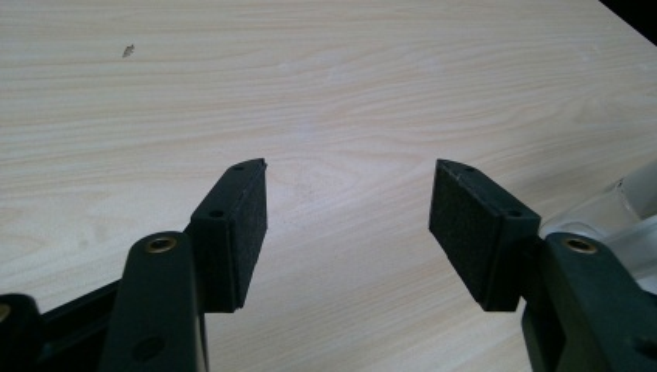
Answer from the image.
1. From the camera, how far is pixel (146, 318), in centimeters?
5.4
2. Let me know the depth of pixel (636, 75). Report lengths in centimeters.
42.6
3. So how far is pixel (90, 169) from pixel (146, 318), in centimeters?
18.1
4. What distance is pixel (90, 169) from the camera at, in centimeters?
19.5
